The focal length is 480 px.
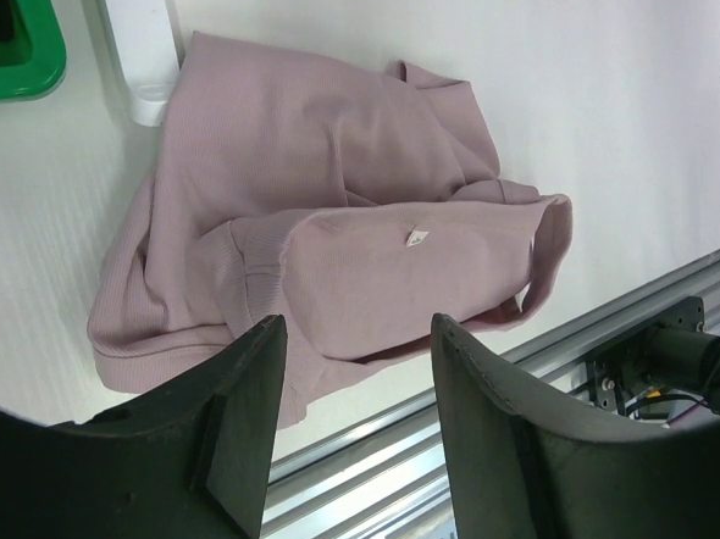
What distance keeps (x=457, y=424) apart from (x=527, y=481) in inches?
1.82

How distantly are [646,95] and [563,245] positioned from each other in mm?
242

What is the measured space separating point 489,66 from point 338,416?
0.289 metres

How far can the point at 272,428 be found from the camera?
128 mm

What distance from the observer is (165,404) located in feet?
0.262

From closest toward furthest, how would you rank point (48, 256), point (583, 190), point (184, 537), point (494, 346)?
1. point (184, 537)
2. point (48, 256)
3. point (494, 346)
4. point (583, 190)

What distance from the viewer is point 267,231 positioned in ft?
0.767

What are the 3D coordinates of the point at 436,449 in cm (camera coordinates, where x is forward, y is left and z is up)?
(38.7, -6.2, -14.6)

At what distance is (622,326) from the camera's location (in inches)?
19.40

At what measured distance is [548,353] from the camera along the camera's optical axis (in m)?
0.445

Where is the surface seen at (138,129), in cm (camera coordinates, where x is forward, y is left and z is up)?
(25.3, 12.0, 7.5)

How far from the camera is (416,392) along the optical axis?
371 millimetres

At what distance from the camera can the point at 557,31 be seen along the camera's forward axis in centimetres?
40.1

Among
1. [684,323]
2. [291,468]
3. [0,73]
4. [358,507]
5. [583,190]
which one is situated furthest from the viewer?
[684,323]

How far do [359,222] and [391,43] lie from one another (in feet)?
0.468

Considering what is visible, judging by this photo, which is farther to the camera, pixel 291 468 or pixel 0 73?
pixel 291 468

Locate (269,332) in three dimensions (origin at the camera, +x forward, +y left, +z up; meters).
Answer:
(0.126, 0.024, -0.017)

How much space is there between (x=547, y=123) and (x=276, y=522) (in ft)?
1.241

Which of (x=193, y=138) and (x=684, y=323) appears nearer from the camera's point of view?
(x=193, y=138)

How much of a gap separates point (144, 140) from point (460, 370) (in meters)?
0.225

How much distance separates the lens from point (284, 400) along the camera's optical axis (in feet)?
0.865

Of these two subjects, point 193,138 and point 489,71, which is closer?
point 193,138

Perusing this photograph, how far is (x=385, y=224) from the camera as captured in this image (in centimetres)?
28.2
